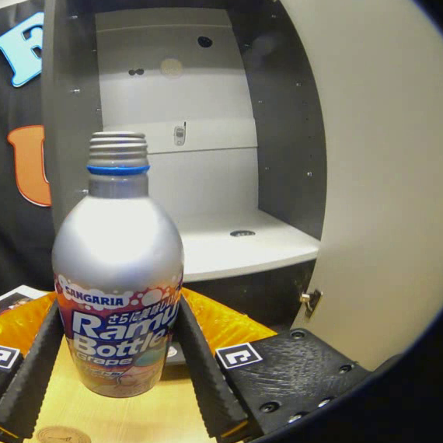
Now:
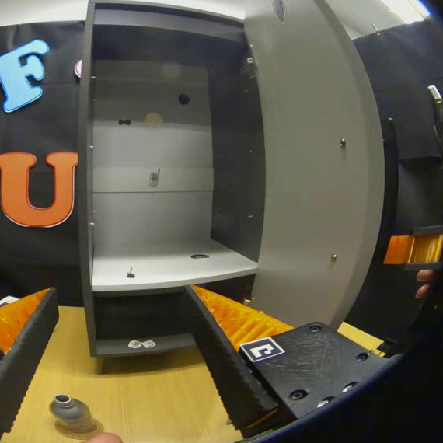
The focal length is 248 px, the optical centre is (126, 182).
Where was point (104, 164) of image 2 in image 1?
[116, 122]
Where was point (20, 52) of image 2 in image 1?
[23, 27]
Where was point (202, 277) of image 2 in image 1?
[245, 265]
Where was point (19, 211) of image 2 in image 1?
[35, 189]
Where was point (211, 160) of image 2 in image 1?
[249, 110]
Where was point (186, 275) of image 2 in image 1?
[223, 261]
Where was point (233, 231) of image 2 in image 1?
[287, 197]
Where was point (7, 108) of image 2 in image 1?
[16, 83]
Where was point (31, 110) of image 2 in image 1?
[41, 81]
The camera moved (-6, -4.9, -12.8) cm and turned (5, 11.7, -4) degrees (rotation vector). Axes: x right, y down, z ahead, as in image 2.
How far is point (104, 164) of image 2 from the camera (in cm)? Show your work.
Match in image 1: (116, 122)
Lens distortion: too large to triangulate
Estimated depth ≈ 62.6 cm
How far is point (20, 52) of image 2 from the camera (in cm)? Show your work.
Match in image 1: (23, 27)
Lens distortion: too large to triangulate
Estimated depth ≈ 82.0 cm
